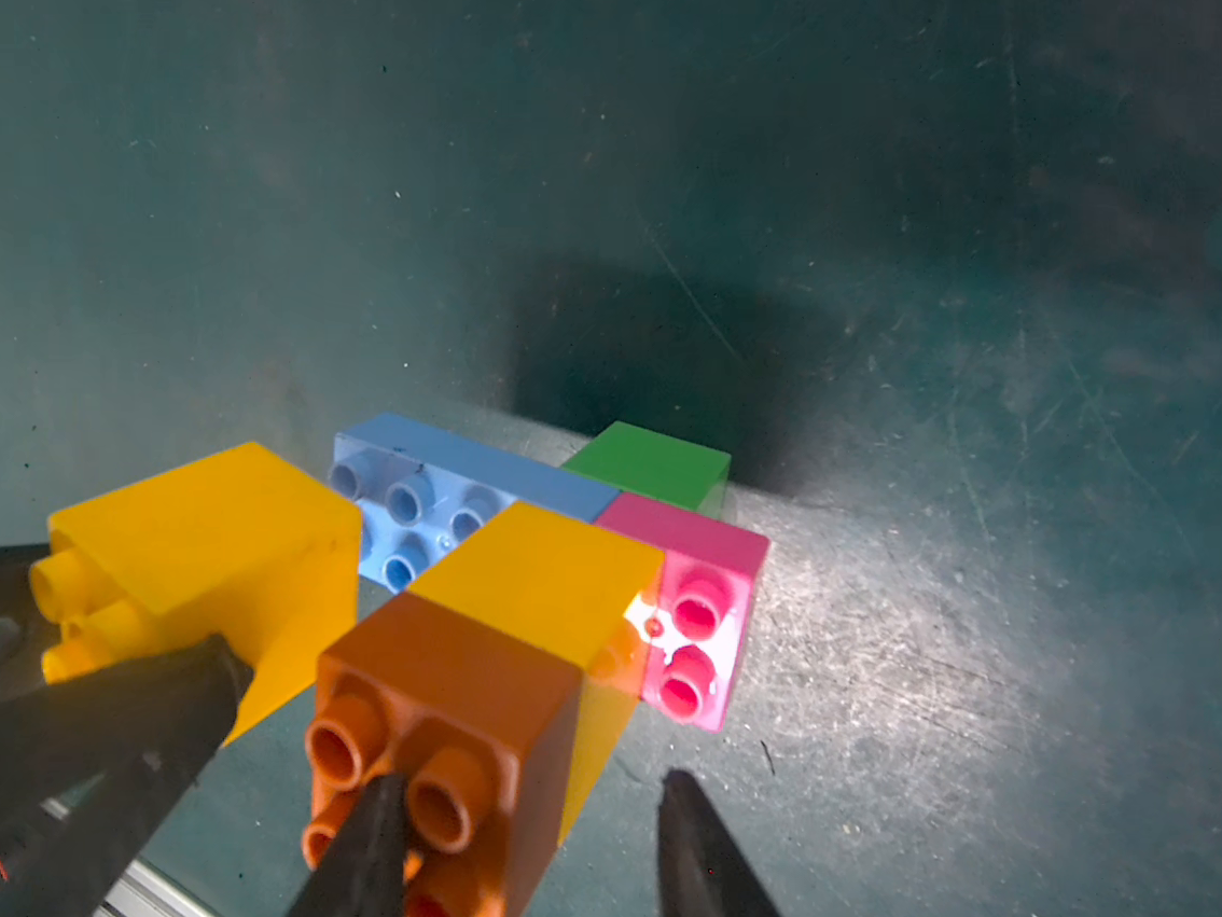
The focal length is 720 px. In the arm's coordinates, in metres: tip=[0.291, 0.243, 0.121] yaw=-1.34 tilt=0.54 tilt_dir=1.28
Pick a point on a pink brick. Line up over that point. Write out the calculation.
Pink brick: at (716, 556)
Where the gripper would land: (513, 823)
Gap right in the picture ≈ 0.013 m
Gap up in the picture ≈ 0.017 m
Picture right, in the arm's axes = (cos(yaw), sin(yaw)) = (cos(-1.34), sin(-1.34)) = (0.229, -0.973)
Picture up, in the arm's axes = (-sin(yaw), cos(yaw)) = (0.973, 0.229)
Move = gap right · picture right + gap up · picture up = 0.013 · (0.229, -0.973) + 0.017 · (0.973, 0.229) = (0.020, -0.009) m
Target = tip + move = (0.291, 0.243) + (0.020, -0.009) = (0.311, 0.234) m
Length of the move = √(0.020² + (-0.009)²) = 0.022 m
Already lined up (within 0.02 m)? 0.022 ≥ 0.02, so no
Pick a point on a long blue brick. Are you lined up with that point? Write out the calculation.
Long blue brick: at (428, 484)
Where the gripper would land: (513, 823)
Gap right in the picture ≈ -0.048 m
Gap up in the picture ≈ 0.022 m
Picture right, in the arm's axes = (cos(yaw), sin(yaw)) = (cos(-1.34), sin(-1.34)) = (0.229, -0.973)
Picture up, in the arm's axes = (-sin(yaw), cos(yaw)) = (0.973, 0.229)
Move = gap right · picture right + gap up · picture up = -0.048 · (0.229, -0.973) + 0.022 · (0.973, 0.229) = (0.010, 0.052) m
Target = tip + move = (0.291, 0.243) + (0.010, 0.052) = (0.301, 0.295) m
Length of the move = √(0.010² + 0.052²) = 0.053 m
Lined up (within 0.02 m)? 0.053 ≥ 0.02, so no
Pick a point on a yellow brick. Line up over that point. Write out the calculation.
Yellow brick: at (220, 546)
Where the gripper would land: (513, 823)
Gap right in the picture ≈ -0.056 m
Gap up in the picture ≈ 0.024 m
Picture right, in the arm's axes = (cos(yaw), sin(yaw)) = (cos(-1.34), sin(-1.34)) = (0.229, -0.973)
Picture up, in the arm's axes = (-sin(yaw), cos(yaw)) = (0.973, 0.229)
Move = gap right · picture right + gap up · picture up = -0.056 · (0.229, -0.973) + 0.024 · (0.973, 0.229) = (0.011, 0.060) m
Target = tip + move = (0.291, 0.243) + (0.011, 0.060) = (0.302, 0.303) m
Length of the move = √(0.011² + 0.060²) = 0.061 m
Already lined up (within 0.02 m)? 0.061 ≥ 0.02, so no
